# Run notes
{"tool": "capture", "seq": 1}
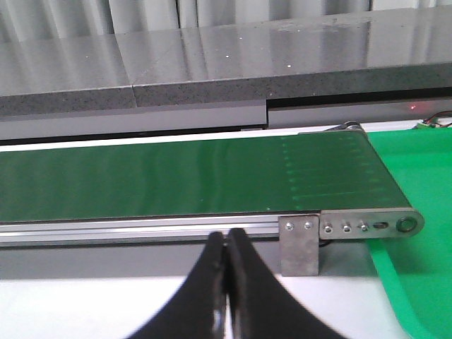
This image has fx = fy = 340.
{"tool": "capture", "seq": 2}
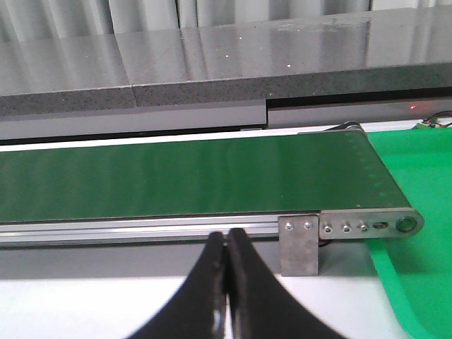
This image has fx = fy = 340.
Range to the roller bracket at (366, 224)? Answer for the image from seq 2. Roughly 286 millimeters.
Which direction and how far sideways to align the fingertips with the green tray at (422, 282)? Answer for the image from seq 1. Approximately 171 millimeters to the right.
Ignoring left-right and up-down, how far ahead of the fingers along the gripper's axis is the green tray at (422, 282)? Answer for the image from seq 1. 148 millimeters in the pointing direction.
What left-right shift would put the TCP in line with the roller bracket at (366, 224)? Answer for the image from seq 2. 115 millimeters to the right, more or less.
